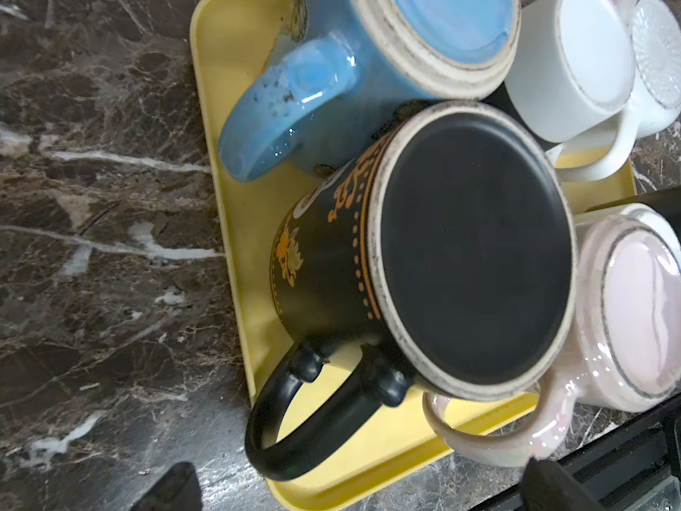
[request] If the gripper's shell got scuffed by the white mug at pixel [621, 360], which side, left or right in the camera's view, would the scuff most likely be on?
[reply] right
[request] Which way should a virtual pan shift the view, left or right, so that the white mug drifts toward the centre?
[reply] right
